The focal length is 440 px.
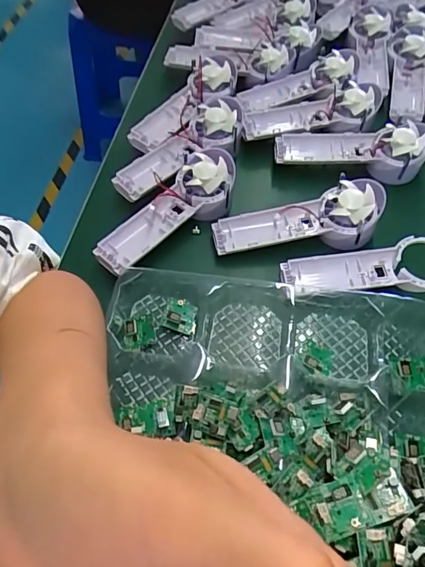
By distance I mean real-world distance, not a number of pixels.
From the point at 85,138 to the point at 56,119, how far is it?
0.191 metres

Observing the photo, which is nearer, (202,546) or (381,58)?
(202,546)

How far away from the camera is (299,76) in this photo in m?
0.586

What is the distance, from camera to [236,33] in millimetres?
635

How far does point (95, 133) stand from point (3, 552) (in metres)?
1.416

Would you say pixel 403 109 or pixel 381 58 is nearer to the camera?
pixel 403 109

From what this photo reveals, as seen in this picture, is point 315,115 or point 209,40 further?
point 209,40

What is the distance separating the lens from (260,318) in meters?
0.412

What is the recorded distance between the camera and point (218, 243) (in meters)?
0.455

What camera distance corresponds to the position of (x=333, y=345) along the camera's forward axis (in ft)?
1.312

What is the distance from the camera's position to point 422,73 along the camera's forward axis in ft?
1.972

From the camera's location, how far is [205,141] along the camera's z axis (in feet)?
1.682

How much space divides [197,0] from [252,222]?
40.3cm

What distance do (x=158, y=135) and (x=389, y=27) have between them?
1.282 feet

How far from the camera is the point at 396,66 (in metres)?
0.614

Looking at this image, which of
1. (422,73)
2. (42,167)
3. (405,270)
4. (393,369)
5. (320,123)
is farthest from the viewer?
(42,167)

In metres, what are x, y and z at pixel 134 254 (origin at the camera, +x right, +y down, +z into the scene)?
(-0.077, -0.028, 0.433)

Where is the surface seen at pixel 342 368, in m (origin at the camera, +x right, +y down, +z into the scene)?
(0.115, 0.075, 0.388)

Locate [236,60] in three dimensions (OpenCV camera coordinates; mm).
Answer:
(33, -301, 593)

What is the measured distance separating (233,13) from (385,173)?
0.373 meters

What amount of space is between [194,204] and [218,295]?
10.8 cm

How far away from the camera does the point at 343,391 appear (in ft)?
1.234

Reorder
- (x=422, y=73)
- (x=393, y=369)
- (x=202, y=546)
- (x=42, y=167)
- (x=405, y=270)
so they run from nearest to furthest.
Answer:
(x=202, y=546), (x=393, y=369), (x=405, y=270), (x=422, y=73), (x=42, y=167)
